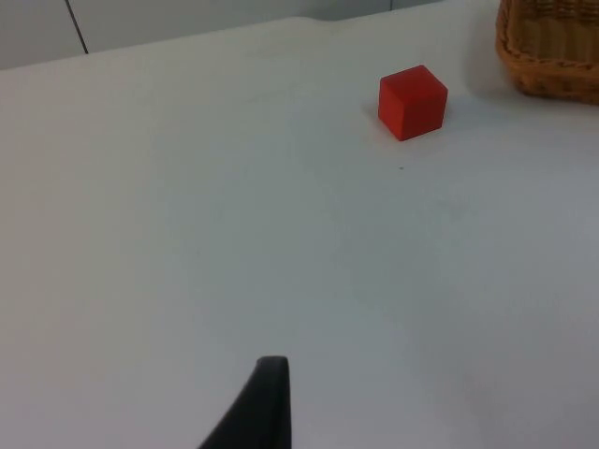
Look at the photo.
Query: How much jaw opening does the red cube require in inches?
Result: 2.9
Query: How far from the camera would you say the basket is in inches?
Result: 26.0
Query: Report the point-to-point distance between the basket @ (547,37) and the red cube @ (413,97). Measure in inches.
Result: 9.0
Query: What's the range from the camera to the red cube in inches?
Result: 21.6
